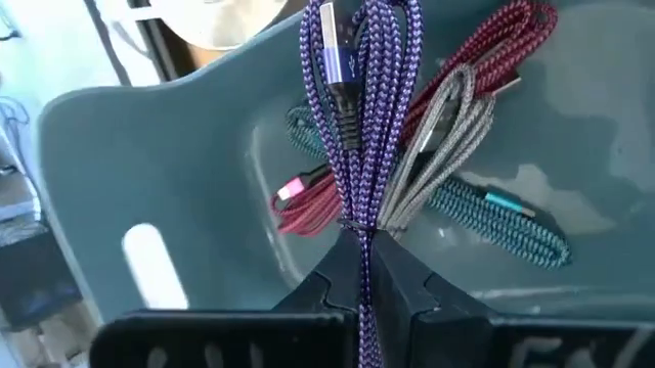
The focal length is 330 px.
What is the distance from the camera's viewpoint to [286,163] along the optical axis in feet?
0.759

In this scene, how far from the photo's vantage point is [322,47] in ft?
0.340

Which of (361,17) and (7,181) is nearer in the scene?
(361,17)

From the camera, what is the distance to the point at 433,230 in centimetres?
19.5

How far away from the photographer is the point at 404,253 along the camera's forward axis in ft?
0.282

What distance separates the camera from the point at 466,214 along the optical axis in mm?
173

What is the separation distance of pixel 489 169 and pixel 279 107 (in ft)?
0.429

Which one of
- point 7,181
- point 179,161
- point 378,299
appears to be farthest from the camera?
point 7,181

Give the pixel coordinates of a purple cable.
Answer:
(357,122)

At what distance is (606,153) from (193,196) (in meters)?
0.223

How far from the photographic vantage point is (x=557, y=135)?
157mm

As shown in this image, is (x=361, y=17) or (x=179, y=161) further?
(x=179, y=161)

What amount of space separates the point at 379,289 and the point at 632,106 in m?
0.146

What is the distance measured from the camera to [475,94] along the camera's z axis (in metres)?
0.145

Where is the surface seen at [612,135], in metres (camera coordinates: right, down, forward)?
(0.127, -0.023, 0.148)

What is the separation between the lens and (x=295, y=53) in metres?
0.152

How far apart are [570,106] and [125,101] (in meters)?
0.205

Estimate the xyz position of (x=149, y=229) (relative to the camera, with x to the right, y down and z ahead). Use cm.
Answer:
(-10.2, 2.4, 18.6)
